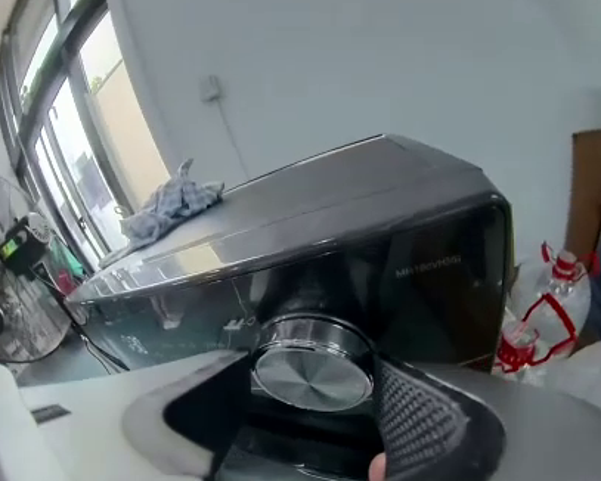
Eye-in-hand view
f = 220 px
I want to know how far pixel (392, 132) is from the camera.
Approximately 67.0 cm.
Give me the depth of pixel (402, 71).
Approximately 56.6 cm.
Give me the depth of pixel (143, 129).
Approximately 118.4 cm.
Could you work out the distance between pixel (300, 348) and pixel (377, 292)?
Approximately 4.0 cm.
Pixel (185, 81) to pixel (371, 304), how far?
Approximately 104.4 cm.
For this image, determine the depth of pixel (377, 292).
Approximately 9.1 cm.
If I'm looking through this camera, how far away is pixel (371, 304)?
Approximately 9.4 cm.
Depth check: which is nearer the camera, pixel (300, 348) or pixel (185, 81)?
Pixel (300, 348).
